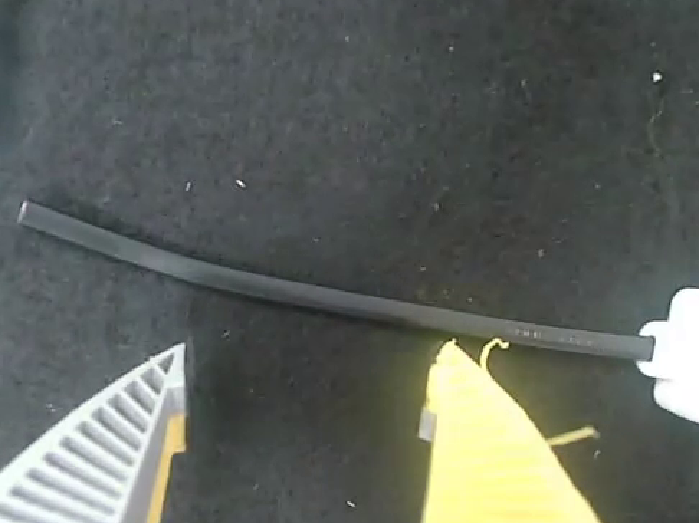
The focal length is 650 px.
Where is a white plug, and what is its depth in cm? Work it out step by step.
Pixel: (693, 351)
Opposite edges: (686, 289), (686, 418)
Size in the image = 418 - 289 = 129 px
True size ≈ 2.8 cm
Depth = focal length × true size / size in the image = 650 × 2.8 / 129 = 14.1 cm
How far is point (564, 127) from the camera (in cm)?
14.1
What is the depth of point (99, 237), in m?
0.130
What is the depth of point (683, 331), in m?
0.136
